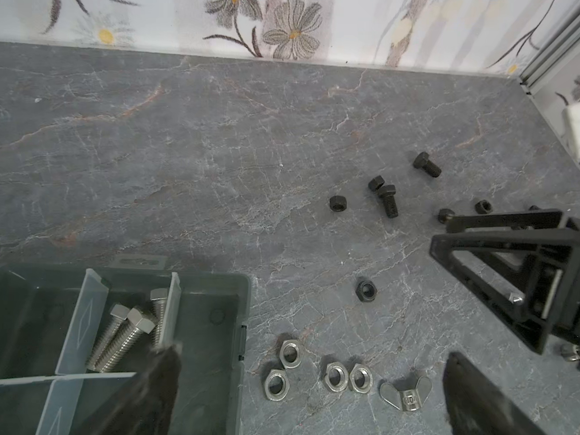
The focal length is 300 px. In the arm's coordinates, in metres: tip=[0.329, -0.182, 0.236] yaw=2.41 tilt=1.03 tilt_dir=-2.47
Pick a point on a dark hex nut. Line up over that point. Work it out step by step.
Dark hex nut: at (338, 204)
Where the gripper would land: (244, 380)
Gap right in the picture ≈ 0.098 m
Gap up in the picture ≈ 0.182 m
Picture right, in the arm's axes = (cos(yaw), sin(yaw)) = (cos(2.41), sin(2.41)) = (-0.744, 0.668)
Picture up, in the arm's axes = (-sin(yaw), cos(yaw)) = (-0.668, -0.744)
Move = gap right × picture right + gap up × picture up = 0.098 × (-0.744, 0.668) + 0.182 × (-0.668, -0.744) = (-0.194, -0.070) m
Target = tip + move = (0.329, -0.182) + (-0.194, -0.070) = (0.135, -0.252) m
Length of the move = √((-0.194)² + (-0.070)²) = 0.206 m
Already lined up (within 0.02 m)? 0.206 ≥ 0.02, so no
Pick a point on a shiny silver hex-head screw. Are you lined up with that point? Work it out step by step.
Shiny silver hex-head screw: at (140, 324)
Where the gripper would land: (244, 380)
Gap right in the picture ≈ -0.094 m
Gap up in the picture ≈ 0.038 m
Picture right, in the arm's axes = (cos(yaw), sin(yaw)) = (cos(2.41), sin(2.41)) = (-0.744, 0.668)
Picture up, in the arm's axes = (-sin(yaw), cos(yaw)) = (-0.668, -0.744)
Move = gap right × picture right + gap up × picture up = -0.094 × (-0.744, 0.668) + 0.038 × (-0.668, -0.744) = (0.045, -0.091) m
Target = tip + move = (0.329, -0.182) + (0.045, -0.091) = (0.374, -0.273) m
Length of the move = √(0.045² + (-0.091)²) = 0.102 m
Lined up (within 0.02 m)? 0.102 ≥ 0.02, so no
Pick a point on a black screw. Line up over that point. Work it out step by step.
Black screw: at (421, 163)
Where the gripper would land: (244, 380)
Gap right in the picture ≈ 0.236 m
Gap up in the picture ≈ 0.267 m
Picture right, in the arm's axes = (cos(yaw), sin(yaw)) = (cos(2.41), sin(2.41)) = (-0.744, 0.668)
Picture up, in the arm's axes = (-sin(yaw), cos(yaw)) = (-0.668, -0.744)
Move = gap right × picture right + gap up × picture up = 0.236 × (-0.744, 0.668) + 0.267 × (-0.668, -0.744) = (-0.354, -0.041) m
Target = tip + move = (0.329, -0.182) + (-0.354, -0.041) = (-0.025, -0.223) m
Length of the move = √((-0.354)² + (-0.041)²) = 0.356 m
Already lined up (within 0.02 m)? 0.356 ≥ 0.02, so no
